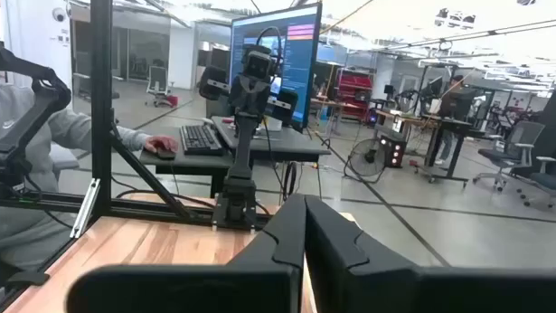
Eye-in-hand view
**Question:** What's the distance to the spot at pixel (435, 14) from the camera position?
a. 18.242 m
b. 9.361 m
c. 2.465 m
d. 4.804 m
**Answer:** d

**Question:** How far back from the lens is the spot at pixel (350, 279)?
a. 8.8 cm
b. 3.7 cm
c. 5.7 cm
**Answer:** c

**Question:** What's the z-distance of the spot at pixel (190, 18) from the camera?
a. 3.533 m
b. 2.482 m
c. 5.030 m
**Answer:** c

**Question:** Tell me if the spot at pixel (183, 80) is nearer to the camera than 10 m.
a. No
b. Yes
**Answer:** b

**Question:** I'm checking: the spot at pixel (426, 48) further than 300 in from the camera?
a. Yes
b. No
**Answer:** b

